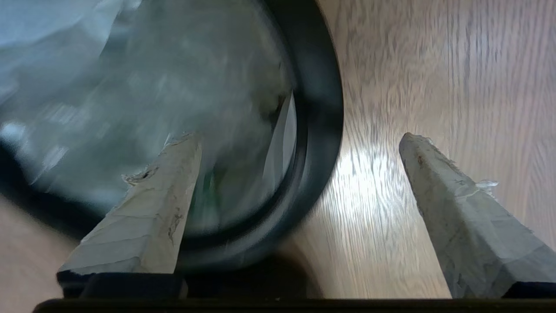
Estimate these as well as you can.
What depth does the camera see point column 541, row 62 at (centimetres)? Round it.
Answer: 39
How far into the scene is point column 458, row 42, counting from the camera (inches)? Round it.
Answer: 15
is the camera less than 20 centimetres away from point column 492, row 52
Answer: No
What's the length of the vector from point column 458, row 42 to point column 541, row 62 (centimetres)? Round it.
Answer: 12
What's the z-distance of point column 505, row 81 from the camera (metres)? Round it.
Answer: 0.40
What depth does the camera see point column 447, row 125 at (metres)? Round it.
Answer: 0.44
